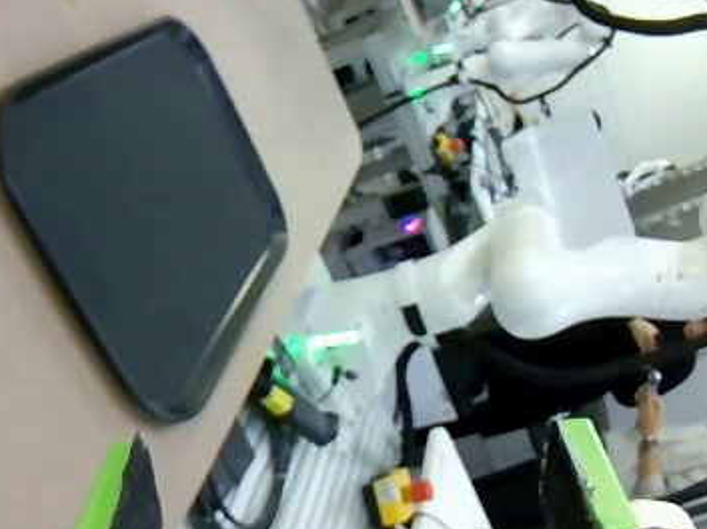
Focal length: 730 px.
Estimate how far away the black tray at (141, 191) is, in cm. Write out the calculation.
True size ≈ 26.3 cm
Edges: (73, 60), (227, 359)
Size in the image = √((227 - 73)² + (359 - 60)²) = 336 px
Distance = focal length × true size / size in the image = 730 × 26.3 / 336 = 57.1 cm
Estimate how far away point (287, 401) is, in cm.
88.0
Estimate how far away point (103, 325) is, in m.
0.47
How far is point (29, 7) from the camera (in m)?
0.50
